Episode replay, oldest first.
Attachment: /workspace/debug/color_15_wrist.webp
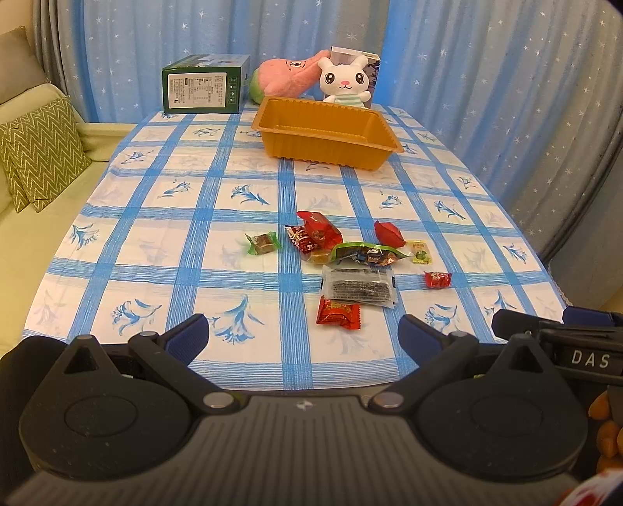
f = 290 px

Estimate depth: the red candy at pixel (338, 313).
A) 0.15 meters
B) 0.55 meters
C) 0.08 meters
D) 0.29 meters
D)
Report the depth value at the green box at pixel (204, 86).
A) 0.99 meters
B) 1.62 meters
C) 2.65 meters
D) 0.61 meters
D)
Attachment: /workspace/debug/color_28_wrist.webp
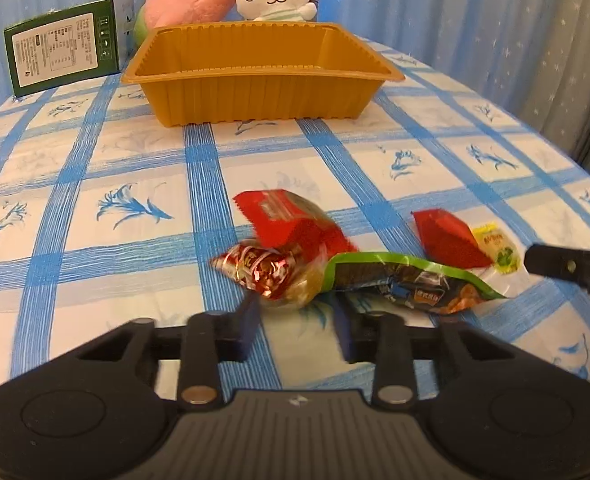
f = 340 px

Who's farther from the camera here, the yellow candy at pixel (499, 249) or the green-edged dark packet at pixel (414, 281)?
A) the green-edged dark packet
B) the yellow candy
B)
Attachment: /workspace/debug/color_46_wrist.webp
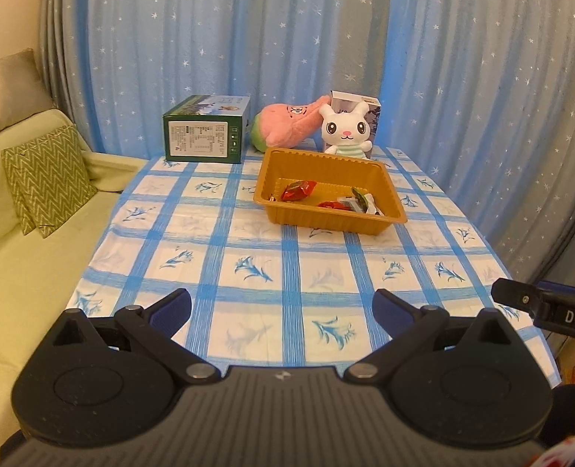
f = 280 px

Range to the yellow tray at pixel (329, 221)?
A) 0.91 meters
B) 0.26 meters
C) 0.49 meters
C)
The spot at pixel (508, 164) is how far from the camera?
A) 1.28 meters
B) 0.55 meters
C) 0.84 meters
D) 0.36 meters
C)
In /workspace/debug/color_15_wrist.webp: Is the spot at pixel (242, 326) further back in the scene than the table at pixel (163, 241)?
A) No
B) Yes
A)
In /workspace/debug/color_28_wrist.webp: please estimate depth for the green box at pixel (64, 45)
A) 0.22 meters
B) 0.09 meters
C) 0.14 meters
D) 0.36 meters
D)
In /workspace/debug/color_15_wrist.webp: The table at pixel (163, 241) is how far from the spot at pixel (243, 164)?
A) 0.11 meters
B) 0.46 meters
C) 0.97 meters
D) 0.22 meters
D)
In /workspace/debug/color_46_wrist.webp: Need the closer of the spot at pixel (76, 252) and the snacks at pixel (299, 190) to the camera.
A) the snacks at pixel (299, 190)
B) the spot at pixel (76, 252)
A)
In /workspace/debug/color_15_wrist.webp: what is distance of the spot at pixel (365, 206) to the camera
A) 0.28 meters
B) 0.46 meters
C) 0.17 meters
B)
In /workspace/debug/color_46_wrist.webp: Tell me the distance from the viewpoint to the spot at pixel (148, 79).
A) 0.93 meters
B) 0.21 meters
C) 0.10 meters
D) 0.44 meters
A)
